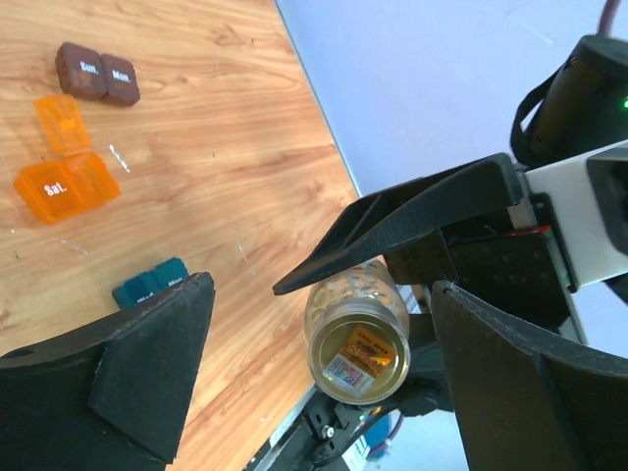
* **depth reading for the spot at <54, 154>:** 29 cm
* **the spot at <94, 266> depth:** 29 cm
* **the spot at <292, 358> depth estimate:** 43 cm
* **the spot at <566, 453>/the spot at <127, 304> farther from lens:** The spot at <127, 304>
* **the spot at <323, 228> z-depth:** 54 cm
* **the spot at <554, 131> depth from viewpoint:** 21 cm
